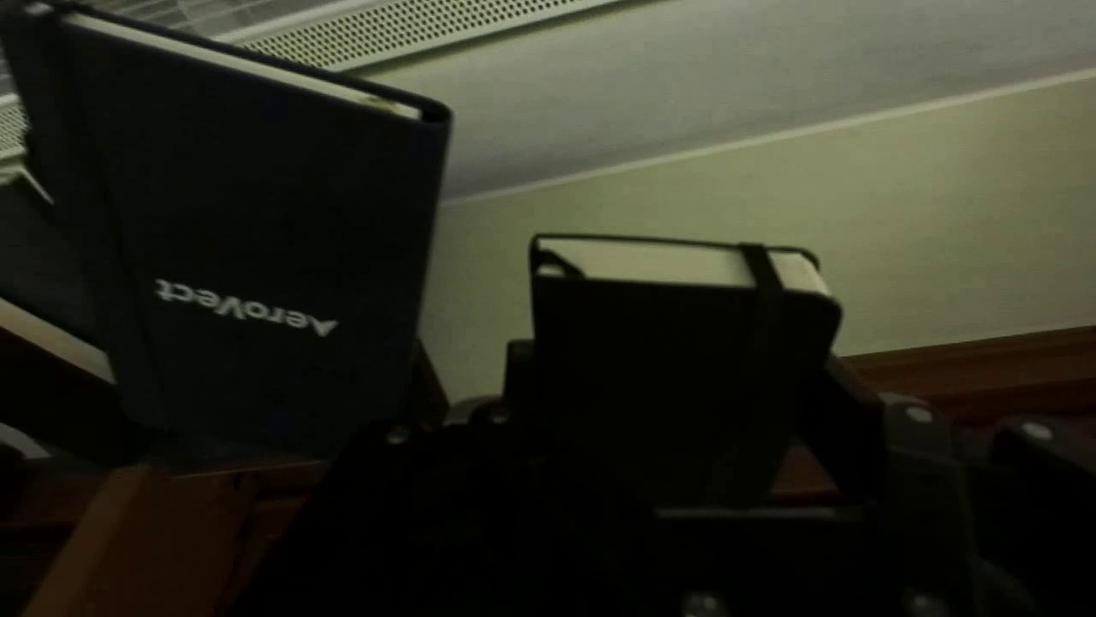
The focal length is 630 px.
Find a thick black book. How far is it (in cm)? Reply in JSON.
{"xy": [241, 164], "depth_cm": 22.3}
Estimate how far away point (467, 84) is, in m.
0.379
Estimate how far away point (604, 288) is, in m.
0.149
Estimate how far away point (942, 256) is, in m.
0.290
